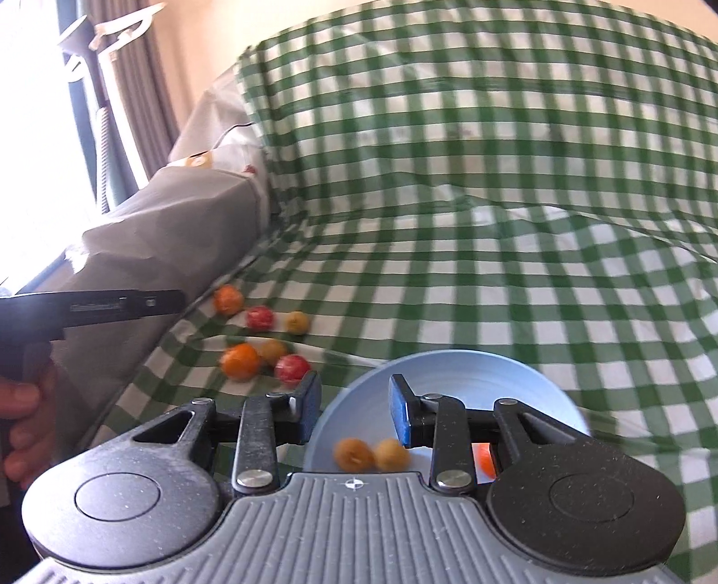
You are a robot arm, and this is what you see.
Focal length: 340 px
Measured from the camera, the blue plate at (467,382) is 10.3 inches away.
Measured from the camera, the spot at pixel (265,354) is 12.5 inches away.
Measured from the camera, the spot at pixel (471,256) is 16.9 inches away.
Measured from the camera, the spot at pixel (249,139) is 23.2 inches away.
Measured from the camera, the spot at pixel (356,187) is 22.4 inches away.
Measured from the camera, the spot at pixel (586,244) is 15.2 inches away.
